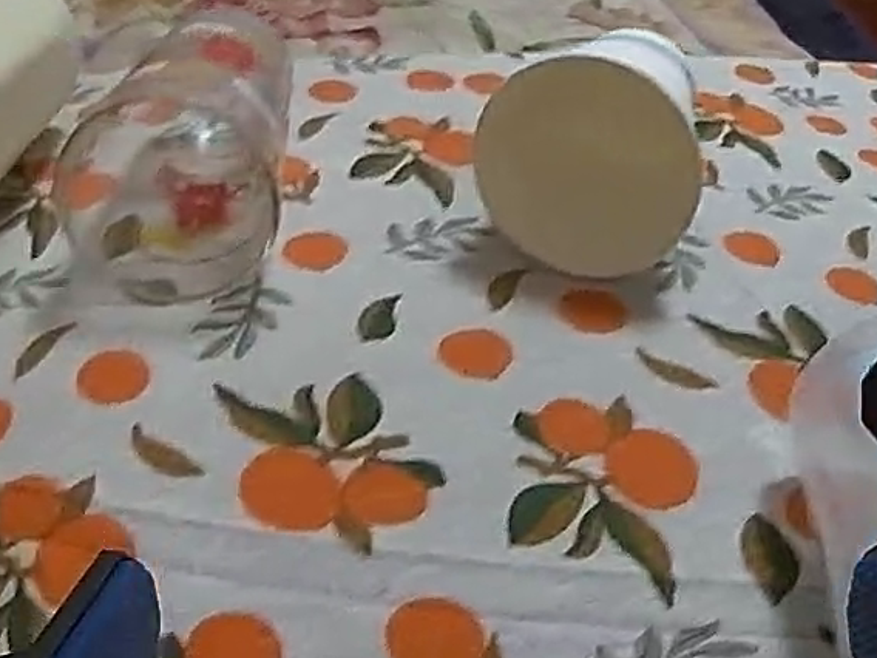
Input: the white paper cup at (589,172), width
(Unit: mm) Digits only.
Output: 68
